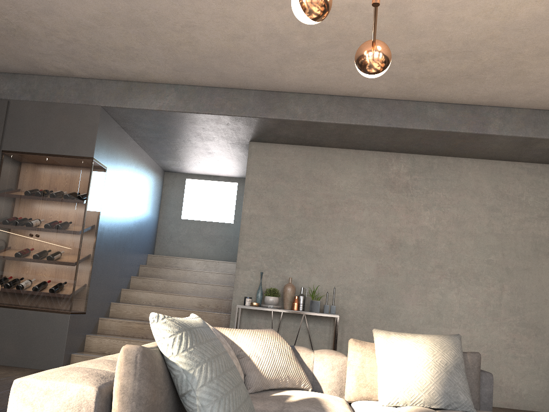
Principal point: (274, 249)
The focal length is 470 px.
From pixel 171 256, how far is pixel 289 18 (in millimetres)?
4361

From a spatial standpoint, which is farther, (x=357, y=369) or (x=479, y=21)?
(x=479, y=21)

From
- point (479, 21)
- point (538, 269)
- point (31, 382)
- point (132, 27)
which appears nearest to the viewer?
point (31, 382)

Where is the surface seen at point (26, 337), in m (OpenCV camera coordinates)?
(-2.48, 0.88, 4.73)

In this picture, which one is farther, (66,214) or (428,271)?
(428,271)

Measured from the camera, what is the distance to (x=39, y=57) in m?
4.69

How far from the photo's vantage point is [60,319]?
15.5 ft

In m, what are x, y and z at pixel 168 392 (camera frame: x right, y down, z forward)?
(-0.33, 0.44, 1.46)

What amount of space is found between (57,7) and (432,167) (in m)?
4.08

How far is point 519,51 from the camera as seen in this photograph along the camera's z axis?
12.5 ft

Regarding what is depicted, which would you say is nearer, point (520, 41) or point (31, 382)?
point (31, 382)

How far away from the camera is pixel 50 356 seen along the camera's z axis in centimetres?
470

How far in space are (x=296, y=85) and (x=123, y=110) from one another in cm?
188

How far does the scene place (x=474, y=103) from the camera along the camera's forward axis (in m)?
4.76

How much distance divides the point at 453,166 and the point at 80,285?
4.33m

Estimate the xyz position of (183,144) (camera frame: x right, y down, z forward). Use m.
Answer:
(-1.15, -1.33, 5.97)

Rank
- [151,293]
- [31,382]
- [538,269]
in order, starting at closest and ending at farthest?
[31,382]
[538,269]
[151,293]

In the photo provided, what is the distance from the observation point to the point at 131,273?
6.34 meters

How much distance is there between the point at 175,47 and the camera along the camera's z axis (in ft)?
14.0

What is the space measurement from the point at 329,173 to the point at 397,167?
31.2 inches

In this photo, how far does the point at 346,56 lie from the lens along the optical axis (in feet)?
13.5

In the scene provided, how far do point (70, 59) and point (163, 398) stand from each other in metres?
4.34

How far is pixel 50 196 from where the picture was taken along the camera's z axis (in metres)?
4.92
